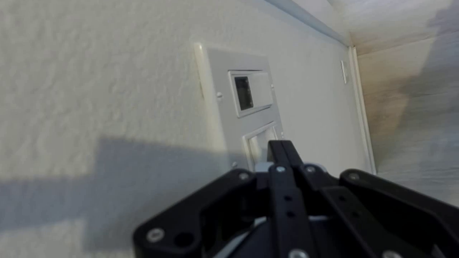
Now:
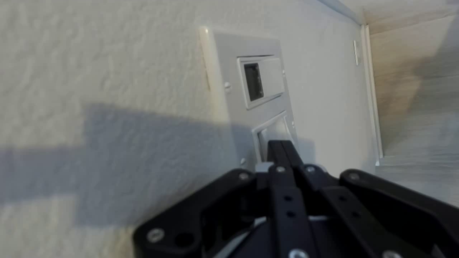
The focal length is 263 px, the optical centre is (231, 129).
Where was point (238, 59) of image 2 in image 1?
[229, 72]
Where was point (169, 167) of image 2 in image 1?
[167, 166]
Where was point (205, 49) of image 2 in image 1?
[199, 62]
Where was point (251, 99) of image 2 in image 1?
[242, 108]
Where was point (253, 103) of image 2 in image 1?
[244, 112]
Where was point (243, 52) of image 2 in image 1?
[233, 66]
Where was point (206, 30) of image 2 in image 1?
[200, 47]
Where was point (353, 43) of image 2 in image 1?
[340, 63]
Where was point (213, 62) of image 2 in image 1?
[206, 74]
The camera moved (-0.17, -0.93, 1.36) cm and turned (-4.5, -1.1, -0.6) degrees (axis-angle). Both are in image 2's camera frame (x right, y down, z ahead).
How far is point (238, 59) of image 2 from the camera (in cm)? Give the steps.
Match in image 1: (229, 72)
Lens distortion: small
Corrected for the turn = (229, 72) rotated by (4.5, 1.1, 0.6) degrees = (235, 50)
Parallax in y = 50 − 59 = -9 px, too small to triangulate
Depth ≈ 15.9 cm
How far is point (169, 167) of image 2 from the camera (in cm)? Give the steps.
Match in image 1: (167, 166)
Lens distortion: small
Corrected for the turn = (167, 166) rotated by (4.5, 1.1, 0.6) degrees = (173, 144)
Parallax in y = 144 − 167 = -23 px
Pixels from centre = 144 − 129 = 15 px
Depth = (focal length × move down − pixels from centre × move ahead) ÷ parallax = (263 × (-0.93) − 15 × 1.36) ÷ (-23) = (-244.59 − 20.4) ÷ (-23) = -264.99 ÷ (-23) = 11.5 cm
